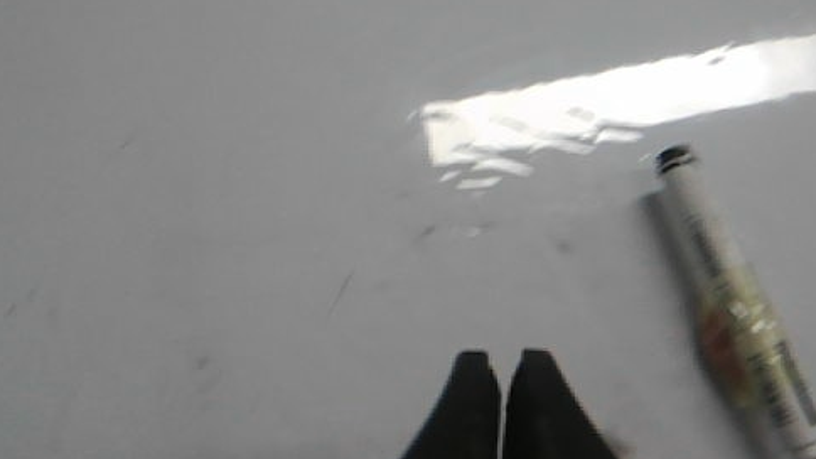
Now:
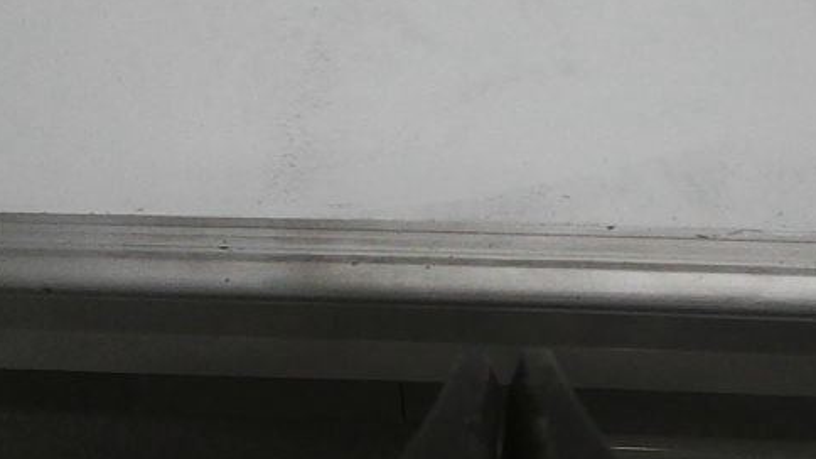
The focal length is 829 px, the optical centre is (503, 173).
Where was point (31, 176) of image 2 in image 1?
out of view
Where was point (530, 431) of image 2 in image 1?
on the gripper
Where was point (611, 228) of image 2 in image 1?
out of view
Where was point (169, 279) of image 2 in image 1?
out of view
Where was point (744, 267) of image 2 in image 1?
out of view
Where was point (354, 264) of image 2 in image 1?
out of view
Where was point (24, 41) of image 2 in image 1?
out of view
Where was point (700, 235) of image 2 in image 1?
out of view
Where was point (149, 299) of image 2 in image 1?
out of view
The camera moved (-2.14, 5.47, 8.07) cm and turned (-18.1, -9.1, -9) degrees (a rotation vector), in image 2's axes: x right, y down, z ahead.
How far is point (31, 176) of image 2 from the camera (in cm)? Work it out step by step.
In image 1: out of view, so can't triangulate
Depth by eye ≈ 22.0 cm
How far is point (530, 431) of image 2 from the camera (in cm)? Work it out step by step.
In image 1: it moves with the camera, so can't triangulate
Depth by eye ≈ 9.0 cm
